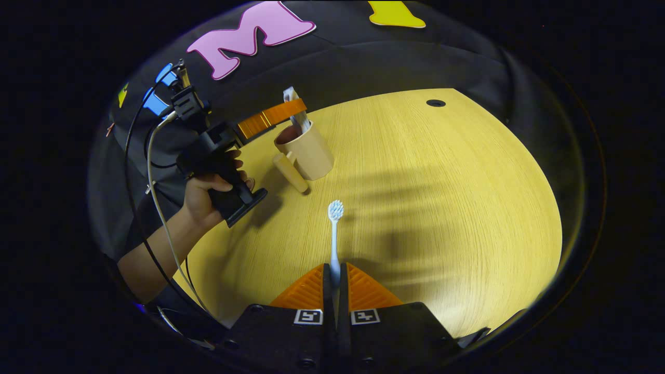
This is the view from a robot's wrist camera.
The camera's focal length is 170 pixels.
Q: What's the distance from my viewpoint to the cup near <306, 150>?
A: Approximately 26.3 cm.
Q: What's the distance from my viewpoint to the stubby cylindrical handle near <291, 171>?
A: Approximately 24.7 cm.
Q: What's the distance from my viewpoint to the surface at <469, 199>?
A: Approximately 17.3 cm.
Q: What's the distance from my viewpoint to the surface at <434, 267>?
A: Approximately 14.9 cm.
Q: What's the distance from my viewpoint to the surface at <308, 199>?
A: Approximately 29.1 cm.
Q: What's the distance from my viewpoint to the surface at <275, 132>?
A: Approximately 56.3 cm.
